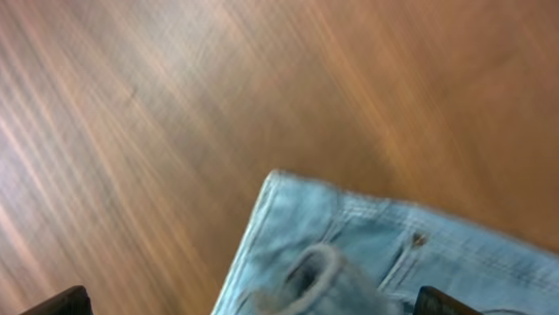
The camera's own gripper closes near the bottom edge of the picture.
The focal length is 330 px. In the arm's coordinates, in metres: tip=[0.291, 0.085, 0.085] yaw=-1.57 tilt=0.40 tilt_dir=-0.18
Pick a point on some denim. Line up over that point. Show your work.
Denim: at (342, 251)
Spot straight below the gripper: (240, 232)
Gap right in the picture ≈ 0.061 m
Gap up in the picture ≈ -0.011 m
Picture right, in the arm's axes = (cos(yaw), sin(yaw)) = (cos(-1.57), sin(-1.57)) = (0.001, -1.000)
Picture up, in the arm's axes = (-sin(yaw), cos(yaw)) = (1.000, 0.001)
Move = gap right · picture right + gap up · picture up = 0.061 · (0.001, -1.000) + (-0.011) · (1.000, 0.001) = (-0.011, -0.061) m
Goal = tip + move = (0.291, 0.085) + (-0.011, -0.061) = (0.280, 0.024) m
Distance to move = √((-0.011)² + (-0.061)²) = 0.062 m
Already lined up (within 0.02 m)? 0.062 ≥ 0.02, so no
